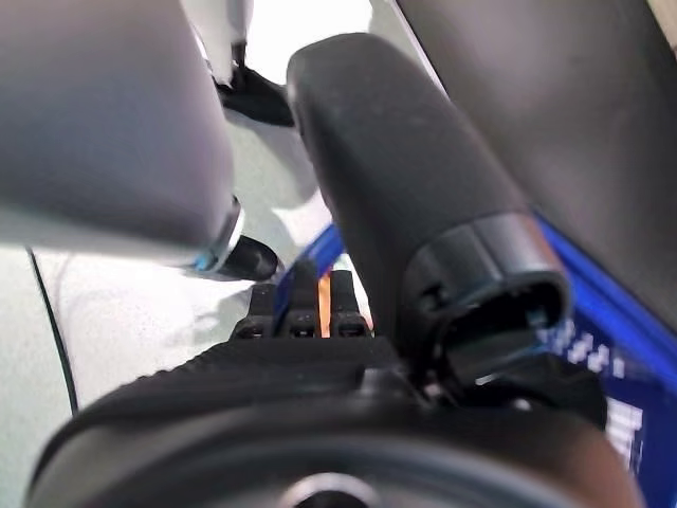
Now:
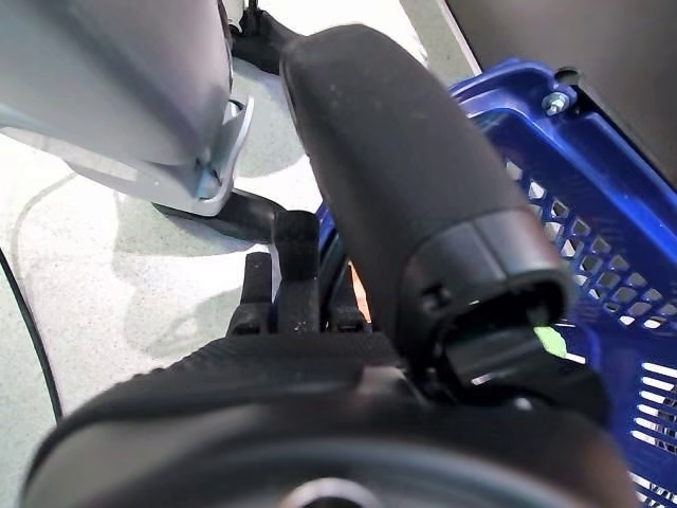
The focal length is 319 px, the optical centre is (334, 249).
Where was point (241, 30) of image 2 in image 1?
[232, 89]
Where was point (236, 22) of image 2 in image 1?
[227, 82]
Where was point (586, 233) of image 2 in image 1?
hidden
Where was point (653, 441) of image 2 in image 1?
hidden
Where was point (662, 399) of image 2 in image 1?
hidden
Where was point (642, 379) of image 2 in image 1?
hidden
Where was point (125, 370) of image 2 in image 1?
hidden
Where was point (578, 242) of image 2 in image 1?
hidden
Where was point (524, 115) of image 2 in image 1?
hidden
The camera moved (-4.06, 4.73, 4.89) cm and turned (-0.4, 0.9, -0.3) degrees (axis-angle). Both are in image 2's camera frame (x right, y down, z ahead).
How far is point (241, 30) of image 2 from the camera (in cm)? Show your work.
Match in image 1: (232, 89)
Lens distortion: small
Without the rotation = (232, 89) rotated by (0.4, -0.9, 0.3) degrees = (227, 85)
Disparity in y = 85 − 30 = 55 px
Pixels from centre = 85 − 249 = -164 px
Depth = (focal length × move down − pixels from centre × move ahead) / disparity = (319 × 4.73 − (-164) × 4.89) / 55 = (1508.87 − (-801.96)) / 55 = 2310.83 / 55 = 42.0 cm
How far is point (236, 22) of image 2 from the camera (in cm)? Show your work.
Match in image 1: (227, 82)
Lens distortion: small
Without the rotation = (227, 82) rotated by (0.4, -0.9, 0.3) degrees = (222, 78)
Disparity in y = 78 − 22 = 56 px
Pixels from centre = 78 − 249 = -171 px
Depth = (focal length × move down − pixels from centre × move ahead) / disparity = (319 × 4.73 − (-171) × 4.89) / 56 = (1508.87 − (-836.19)) / 56 = 2345.06 / 56 = 41.9 cm
